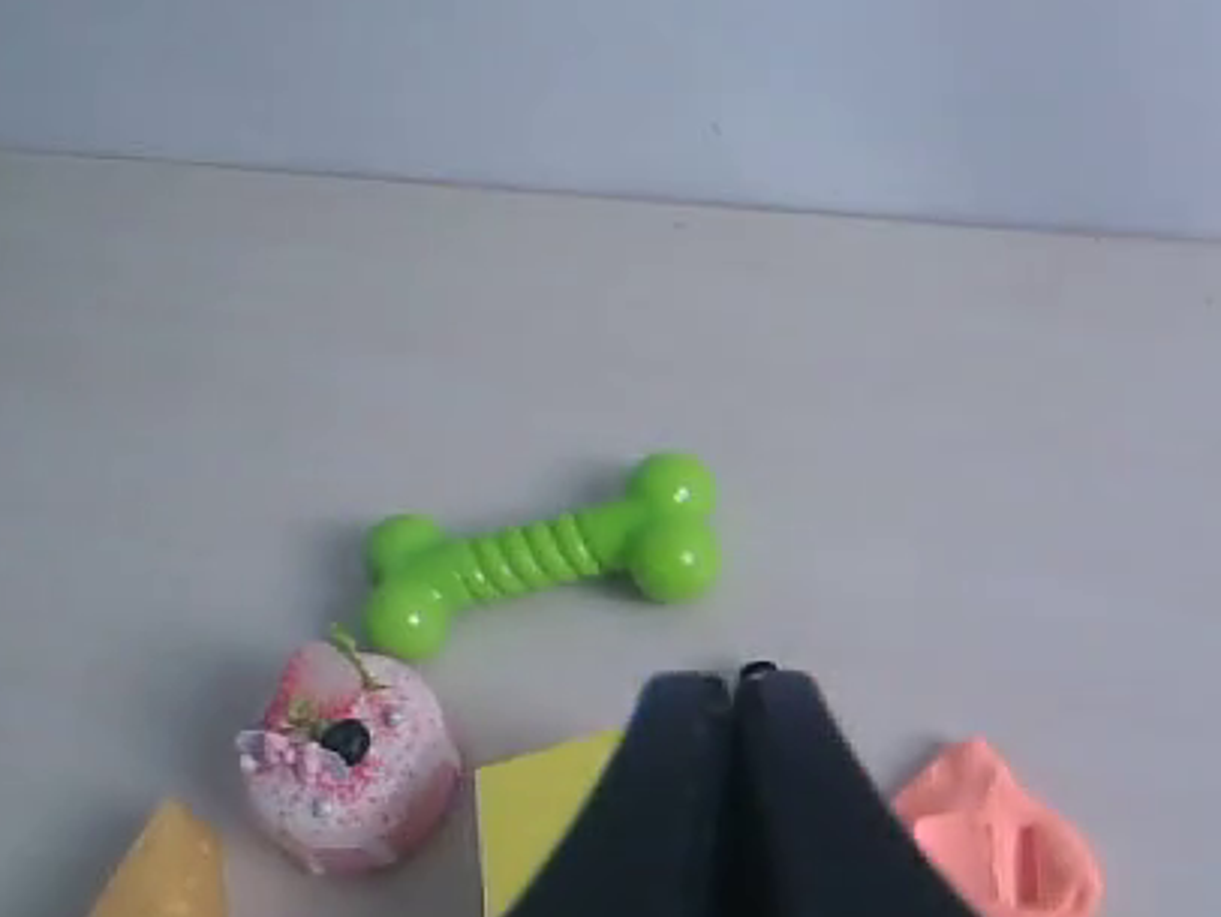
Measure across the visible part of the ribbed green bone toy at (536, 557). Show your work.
Real size: about 12.5 cm
Edge pixels: (371, 595), (705, 519)
Apparent size = sqrt((705 - 371)^2 + (595 - 519)^2) = 343 px
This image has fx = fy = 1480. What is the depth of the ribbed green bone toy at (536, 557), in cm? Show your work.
Distance from the camera = focal length * real size / apparent size = 1480 * 12.5 / 343 = 53.9 cm
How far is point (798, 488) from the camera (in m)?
0.56
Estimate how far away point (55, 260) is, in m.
0.77
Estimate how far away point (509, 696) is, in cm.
53.2
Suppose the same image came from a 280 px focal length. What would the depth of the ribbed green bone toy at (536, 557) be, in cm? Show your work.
Distance from the camera = focal length * real size / apparent size = 280 * 12.5 / 343 = 10.2 cm
